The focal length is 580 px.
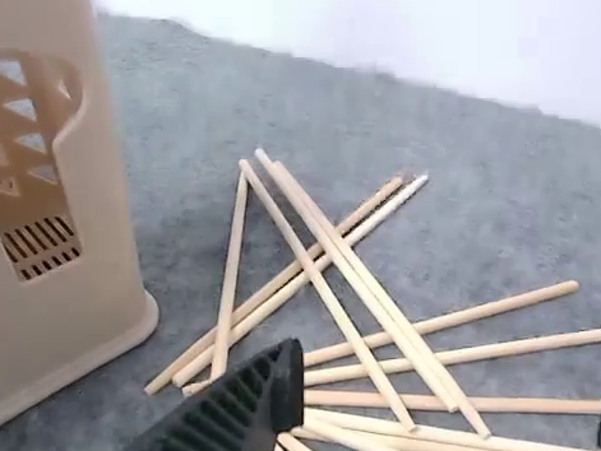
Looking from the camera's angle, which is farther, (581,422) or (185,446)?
(581,422)

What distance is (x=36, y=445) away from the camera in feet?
0.71

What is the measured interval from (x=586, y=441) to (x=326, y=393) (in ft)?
0.35

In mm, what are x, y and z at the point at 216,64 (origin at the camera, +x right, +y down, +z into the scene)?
(-68, -132, 480)

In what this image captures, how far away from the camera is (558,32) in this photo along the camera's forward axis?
0.44 metres

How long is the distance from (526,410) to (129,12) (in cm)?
49.2

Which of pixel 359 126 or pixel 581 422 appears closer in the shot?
pixel 581 422

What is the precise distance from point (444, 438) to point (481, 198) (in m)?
0.18

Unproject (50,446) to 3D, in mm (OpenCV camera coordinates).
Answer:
(-91, 81, 216)

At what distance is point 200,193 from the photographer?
1.129 feet

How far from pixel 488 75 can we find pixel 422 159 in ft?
0.46

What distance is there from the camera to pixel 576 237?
1.090 feet

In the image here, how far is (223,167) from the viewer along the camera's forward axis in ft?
1.22

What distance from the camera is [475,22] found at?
45.6 centimetres

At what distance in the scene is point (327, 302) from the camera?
26.8 centimetres

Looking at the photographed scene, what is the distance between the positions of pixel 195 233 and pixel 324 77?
21.7cm

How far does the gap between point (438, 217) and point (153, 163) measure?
7.08 inches

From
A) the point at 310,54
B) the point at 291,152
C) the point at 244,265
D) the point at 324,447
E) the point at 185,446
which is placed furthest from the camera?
the point at 310,54

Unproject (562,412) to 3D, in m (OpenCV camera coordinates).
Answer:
(0.109, 0.078, 0.236)

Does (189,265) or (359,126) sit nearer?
(189,265)

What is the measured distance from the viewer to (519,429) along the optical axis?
23.1cm

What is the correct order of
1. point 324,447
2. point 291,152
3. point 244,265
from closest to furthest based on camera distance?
point 324,447 < point 244,265 < point 291,152

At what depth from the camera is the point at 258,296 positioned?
271 millimetres
